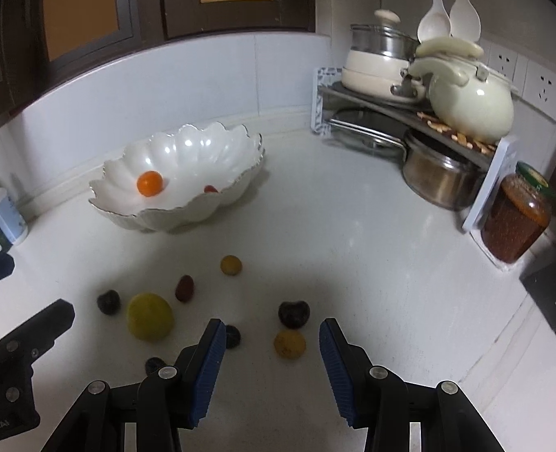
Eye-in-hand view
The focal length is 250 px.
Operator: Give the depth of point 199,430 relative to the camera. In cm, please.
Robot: 15.0 centimeters
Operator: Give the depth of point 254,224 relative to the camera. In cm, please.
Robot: 33.7 centimeters
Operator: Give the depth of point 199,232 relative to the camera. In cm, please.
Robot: 32.7 centimeters
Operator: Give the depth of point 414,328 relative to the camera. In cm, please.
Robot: 21.8 centimeters
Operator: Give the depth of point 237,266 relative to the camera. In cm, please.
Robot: 26.7 centimeters
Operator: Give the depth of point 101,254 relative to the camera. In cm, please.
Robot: 30.1 centimeters
